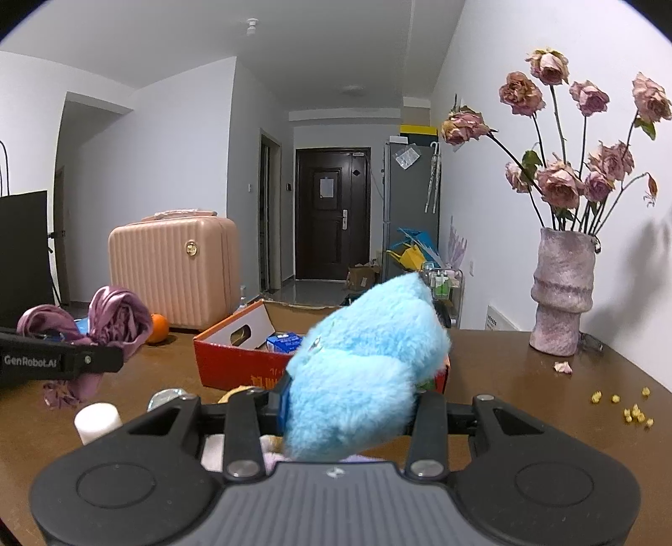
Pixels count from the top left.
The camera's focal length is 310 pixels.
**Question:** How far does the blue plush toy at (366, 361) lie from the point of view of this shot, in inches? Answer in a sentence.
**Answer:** The estimated depth of the blue plush toy at (366, 361) from the camera is 3.9 in.

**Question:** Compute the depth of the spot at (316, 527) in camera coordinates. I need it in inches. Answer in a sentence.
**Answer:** The distance from the camera to the spot at (316, 527) is 1.6 in.

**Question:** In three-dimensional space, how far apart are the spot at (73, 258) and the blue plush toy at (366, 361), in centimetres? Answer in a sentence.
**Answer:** The direct distance between the spot at (73, 258) and the blue plush toy at (366, 361) works out to 473.0 cm.

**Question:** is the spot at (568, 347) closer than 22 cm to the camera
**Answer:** No.

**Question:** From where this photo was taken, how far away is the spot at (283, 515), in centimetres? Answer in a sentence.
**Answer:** Looking through the camera, the spot at (283, 515) is about 4.3 cm away.

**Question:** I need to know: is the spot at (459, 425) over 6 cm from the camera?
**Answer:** Yes.

